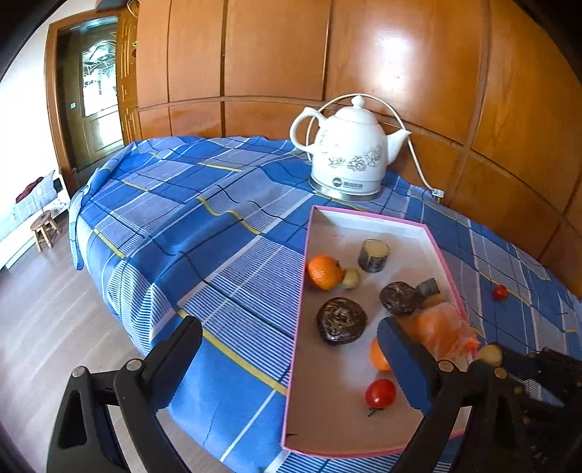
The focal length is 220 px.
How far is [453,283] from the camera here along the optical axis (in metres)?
0.221

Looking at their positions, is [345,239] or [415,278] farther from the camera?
[345,239]

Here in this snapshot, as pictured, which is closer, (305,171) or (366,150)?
(366,150)

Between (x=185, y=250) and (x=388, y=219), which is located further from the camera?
(x=388, y=219)

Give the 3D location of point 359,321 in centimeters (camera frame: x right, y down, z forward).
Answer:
(6.3, 6.1, 18.8)

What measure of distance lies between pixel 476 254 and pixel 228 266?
44.3 cm

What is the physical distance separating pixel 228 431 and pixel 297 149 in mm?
657

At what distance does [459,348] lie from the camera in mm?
153

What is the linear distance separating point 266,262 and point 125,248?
0.223m

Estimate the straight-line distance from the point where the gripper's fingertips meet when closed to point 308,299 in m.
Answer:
0.101

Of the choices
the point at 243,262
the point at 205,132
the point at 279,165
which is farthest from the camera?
the point at 205,132

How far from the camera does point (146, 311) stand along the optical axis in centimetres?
19.8

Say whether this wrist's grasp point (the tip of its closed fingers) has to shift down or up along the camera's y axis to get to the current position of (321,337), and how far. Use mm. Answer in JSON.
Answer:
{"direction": "down", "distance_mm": 45}

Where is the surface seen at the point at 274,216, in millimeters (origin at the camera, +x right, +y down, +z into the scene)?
(-24, -59, 351)

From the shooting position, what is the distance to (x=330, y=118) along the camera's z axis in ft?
1.181

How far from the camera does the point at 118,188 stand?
43.5 centimetres

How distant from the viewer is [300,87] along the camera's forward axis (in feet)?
1.620

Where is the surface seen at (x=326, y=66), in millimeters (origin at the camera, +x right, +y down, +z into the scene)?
(97, -485, 423)

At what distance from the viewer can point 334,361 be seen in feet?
0.601

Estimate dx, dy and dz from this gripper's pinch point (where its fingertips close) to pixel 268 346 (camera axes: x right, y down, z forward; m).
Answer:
(-0.018, 0.051, 0.064)

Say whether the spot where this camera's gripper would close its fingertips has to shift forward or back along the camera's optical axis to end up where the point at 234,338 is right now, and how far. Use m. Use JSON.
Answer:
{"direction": "forward", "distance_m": 0.066}

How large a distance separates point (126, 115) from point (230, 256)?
2528mm

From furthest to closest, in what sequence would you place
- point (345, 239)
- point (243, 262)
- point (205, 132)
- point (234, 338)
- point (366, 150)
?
1. point (205, 132)
2. point (366, 150)
3. point (345, 239)
4. point (243, 262)
5. point (234, 338)

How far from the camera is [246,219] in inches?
13.04

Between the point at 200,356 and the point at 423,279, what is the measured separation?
11.12 inches

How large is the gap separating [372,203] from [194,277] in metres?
0.338

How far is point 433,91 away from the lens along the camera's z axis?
32.9 cm
